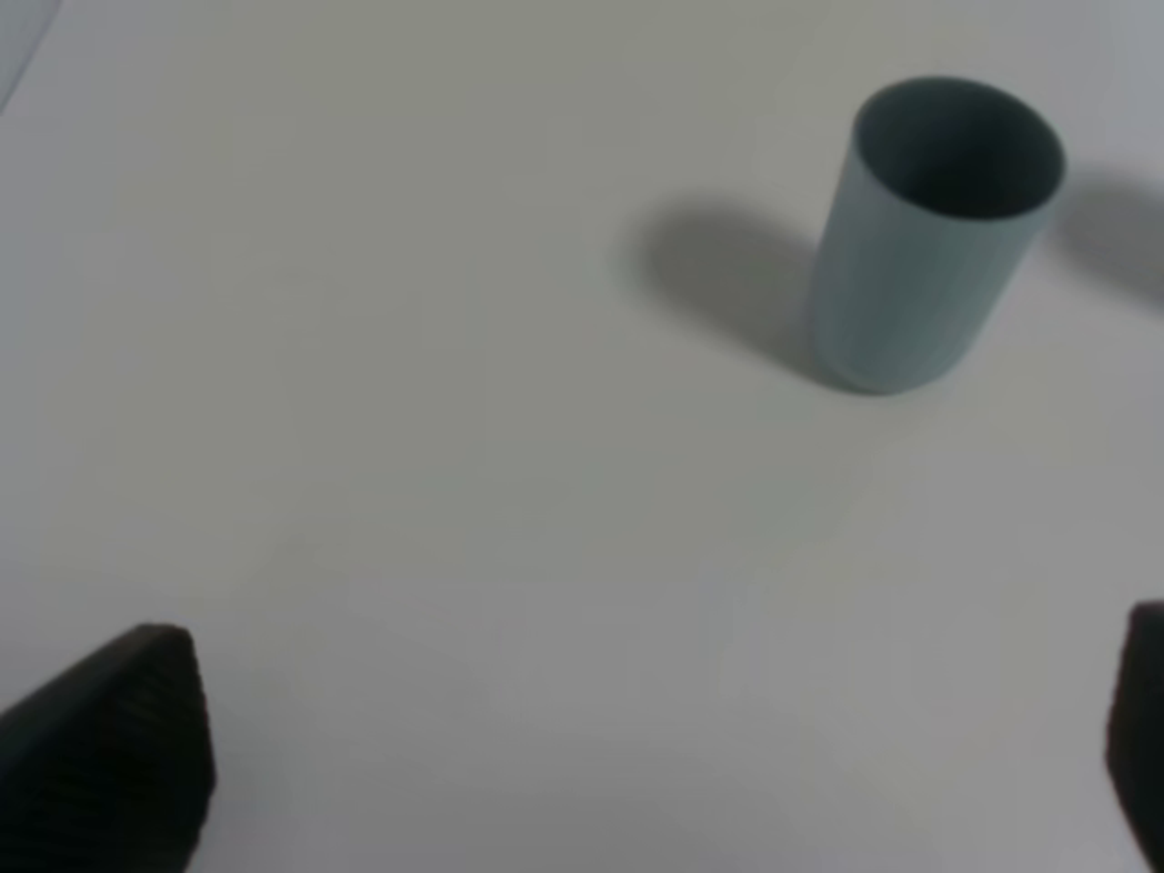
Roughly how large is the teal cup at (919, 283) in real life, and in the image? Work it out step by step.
Actual size ~ 10.4 cm
Endpoints: (888, 393), (977, 82)
Apparent size = sqrt((977 - 888)**2 + (393 - 82)**2) = 323 px
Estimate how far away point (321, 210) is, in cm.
42.8
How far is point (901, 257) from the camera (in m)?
0.33
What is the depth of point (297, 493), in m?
0.35
